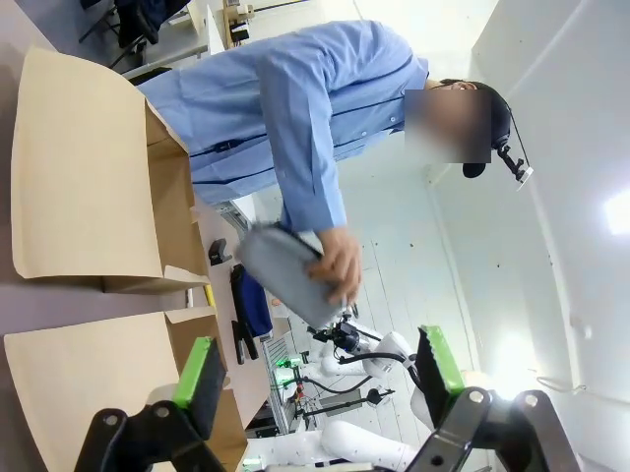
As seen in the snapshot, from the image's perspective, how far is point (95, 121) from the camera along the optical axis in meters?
0.299

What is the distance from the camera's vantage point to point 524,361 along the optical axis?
236.3 centimetres

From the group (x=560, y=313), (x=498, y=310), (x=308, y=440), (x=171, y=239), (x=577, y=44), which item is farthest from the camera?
(x=498, y=310)

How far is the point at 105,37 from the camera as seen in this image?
1654mm

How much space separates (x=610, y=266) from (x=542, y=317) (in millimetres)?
774

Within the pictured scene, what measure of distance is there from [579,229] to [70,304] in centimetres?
219.7

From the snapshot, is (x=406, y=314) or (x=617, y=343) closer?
(x=617, y=343)

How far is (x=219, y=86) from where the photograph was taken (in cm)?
62.5

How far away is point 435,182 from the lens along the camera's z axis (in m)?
3.504

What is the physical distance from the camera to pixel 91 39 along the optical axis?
1.487 meters

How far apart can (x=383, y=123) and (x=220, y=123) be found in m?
0.355

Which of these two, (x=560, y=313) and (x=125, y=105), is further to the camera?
(x=560, y=313)

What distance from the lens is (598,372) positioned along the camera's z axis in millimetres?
1521

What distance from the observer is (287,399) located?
2.102m

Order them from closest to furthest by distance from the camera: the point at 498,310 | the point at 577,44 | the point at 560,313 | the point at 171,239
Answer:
the point at 171,239
the point at 577,44
the point at 560,313
the point at 498,310

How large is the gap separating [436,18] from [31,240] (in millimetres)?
2670

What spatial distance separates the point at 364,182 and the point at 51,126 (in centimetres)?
358.7

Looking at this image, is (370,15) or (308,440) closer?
(308,440)

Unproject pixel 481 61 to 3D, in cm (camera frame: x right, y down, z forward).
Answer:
(121.7, -131.4, 218.6)

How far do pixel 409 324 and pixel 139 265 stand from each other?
3349 millimetres

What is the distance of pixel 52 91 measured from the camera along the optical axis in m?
0.241

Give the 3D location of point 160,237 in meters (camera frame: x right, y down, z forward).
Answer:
(-0.256, -0.006, 0.557)

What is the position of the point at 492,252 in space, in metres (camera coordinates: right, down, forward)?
(1.438, 0.089, 2.657)
